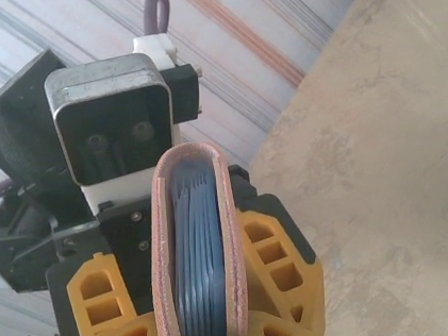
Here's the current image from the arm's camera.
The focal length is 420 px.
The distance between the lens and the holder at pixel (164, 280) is 7.4 centimetres.
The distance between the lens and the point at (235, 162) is 81.7 centimetres.
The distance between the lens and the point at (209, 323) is 7.0 centimetres.
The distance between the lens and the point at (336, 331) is 39.6 centimetres.
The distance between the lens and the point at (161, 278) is 7.4 centimetres.
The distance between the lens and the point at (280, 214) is 17.6 centimetres.
